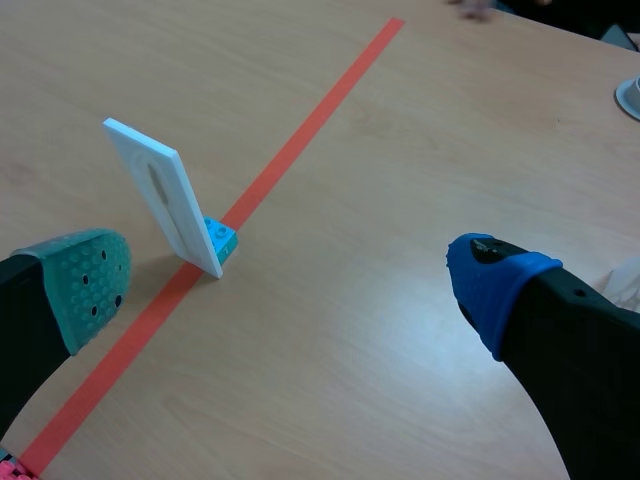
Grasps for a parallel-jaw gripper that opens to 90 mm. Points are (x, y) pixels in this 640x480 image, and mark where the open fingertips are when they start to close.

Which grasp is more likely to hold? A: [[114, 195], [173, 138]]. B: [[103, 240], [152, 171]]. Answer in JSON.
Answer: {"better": "A", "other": "finger_hits_object"}

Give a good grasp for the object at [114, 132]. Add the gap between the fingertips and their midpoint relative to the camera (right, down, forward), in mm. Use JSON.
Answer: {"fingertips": [[105, 161], [206, 187]], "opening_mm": 73, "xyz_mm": [-110, -41, 250]}

